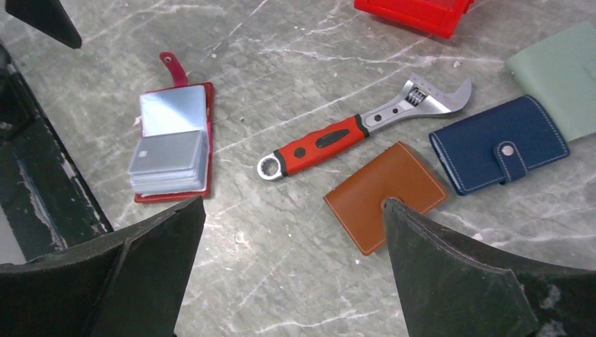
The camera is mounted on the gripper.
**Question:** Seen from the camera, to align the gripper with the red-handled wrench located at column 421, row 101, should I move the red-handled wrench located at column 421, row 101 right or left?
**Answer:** Left

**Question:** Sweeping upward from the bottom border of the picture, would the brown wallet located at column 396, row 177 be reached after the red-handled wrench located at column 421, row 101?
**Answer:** No

